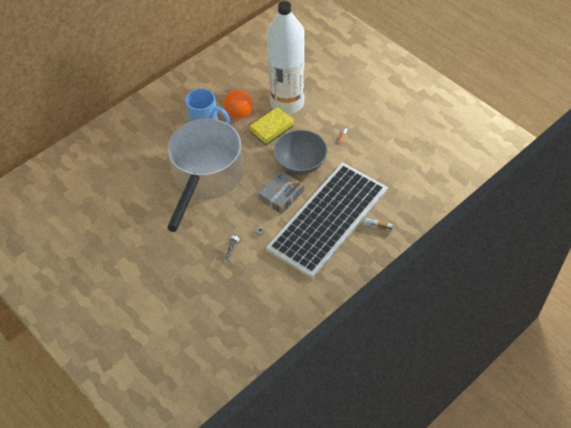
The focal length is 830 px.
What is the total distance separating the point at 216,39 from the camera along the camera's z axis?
231.1cm

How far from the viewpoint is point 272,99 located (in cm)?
206.8

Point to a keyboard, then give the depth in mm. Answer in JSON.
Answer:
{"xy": [326, 220], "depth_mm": 1869}

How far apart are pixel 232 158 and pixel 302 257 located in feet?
1.109

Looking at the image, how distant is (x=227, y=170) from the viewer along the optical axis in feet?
6.148

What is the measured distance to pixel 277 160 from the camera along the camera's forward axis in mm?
1933

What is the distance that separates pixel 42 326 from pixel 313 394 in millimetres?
681

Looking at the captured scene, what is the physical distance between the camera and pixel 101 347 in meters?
1.714

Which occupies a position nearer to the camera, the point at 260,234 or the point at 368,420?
the point at 368,420

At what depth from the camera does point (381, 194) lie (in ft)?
6.276

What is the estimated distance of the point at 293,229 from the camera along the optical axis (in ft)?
6.090

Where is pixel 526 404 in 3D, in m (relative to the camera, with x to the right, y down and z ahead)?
(0.683, 0.539, 2.336)

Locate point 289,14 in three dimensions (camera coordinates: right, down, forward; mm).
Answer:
(9, -450, 1865)

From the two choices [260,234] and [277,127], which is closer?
[260,234]

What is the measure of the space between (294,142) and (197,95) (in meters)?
0.263

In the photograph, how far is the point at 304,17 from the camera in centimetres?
229.4

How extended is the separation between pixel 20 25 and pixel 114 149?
1.223 ft

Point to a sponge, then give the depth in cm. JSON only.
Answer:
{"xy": [271, 126], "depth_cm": 202.7}

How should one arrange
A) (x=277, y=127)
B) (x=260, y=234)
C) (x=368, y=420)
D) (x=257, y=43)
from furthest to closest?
1. (x=257, y=43)
2. (x=277, y=127)
3. (x=260, y=234)
4. (x=368, y=420)
